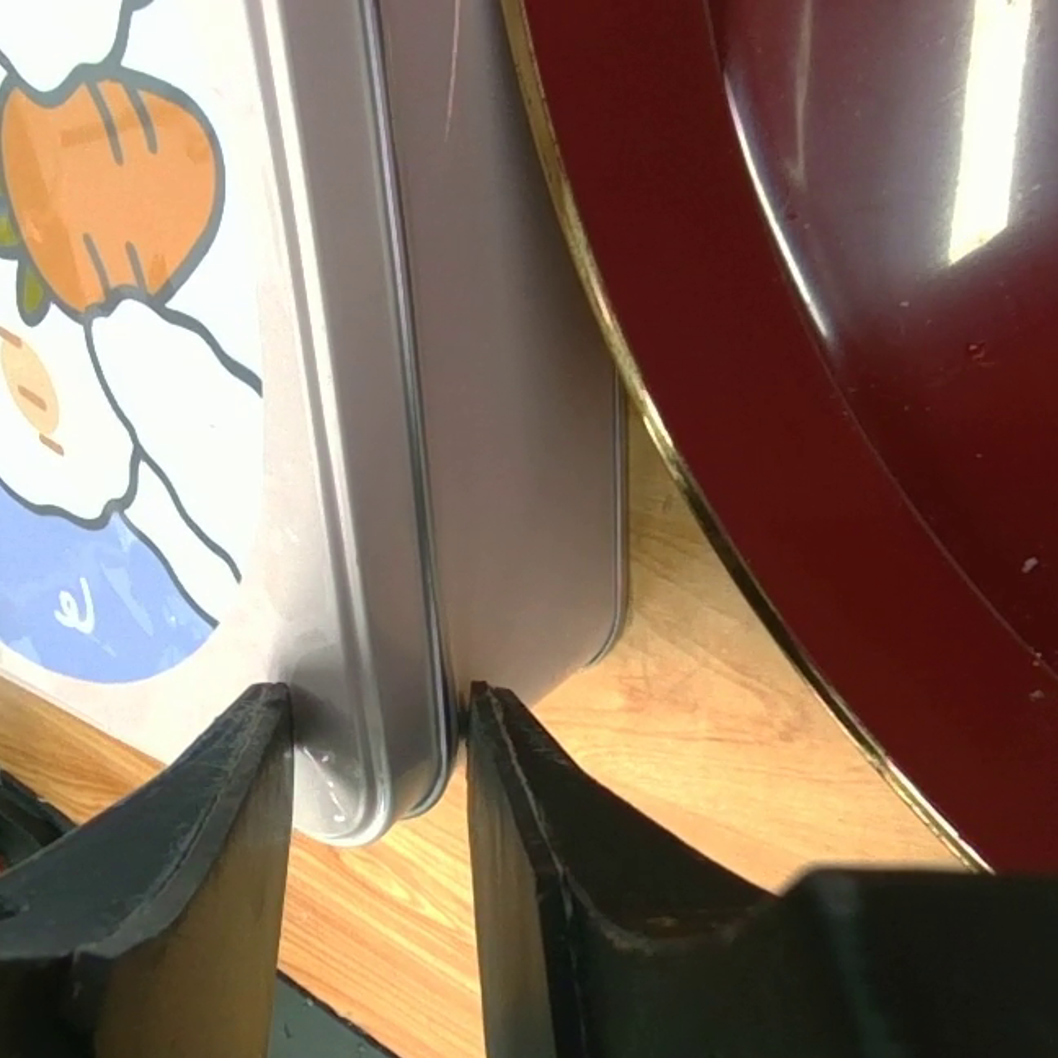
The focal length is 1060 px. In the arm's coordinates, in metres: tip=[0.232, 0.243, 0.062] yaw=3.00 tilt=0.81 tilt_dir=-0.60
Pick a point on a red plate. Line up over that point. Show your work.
Red plate: pixel (960, 312)
Going straight down, the gripper lands at: (373, 705)
Error right in the image ~ 0.050 m
Error up in the image ~ 0.056 m
Image right, in the arm's axes = (cos(yaw), sin(yaw)) = (cos(3.00), sin(3.00)) = (-0.990, 0.141)
Image up, in the arm's axes = (-sin(yaw), cos(yaw)) = (-0.141, -0.990)
Move = error right * image right + error up * image up = 0.050 * (-0.990, 0.141) + 0.056 * (-0.141, -0.990) = (-0.057, -0.048) m
Goal = tip + move = (0.232, 0.243) + (-0.057, -0.048) = (0.175, 0.195) m
Distance to move = sqrt((-0.057)**2 + (-0.048)**2) = 0.075 m
Lined up to begin with (within 0.02 m)? 0.075 >= 0.02, so no
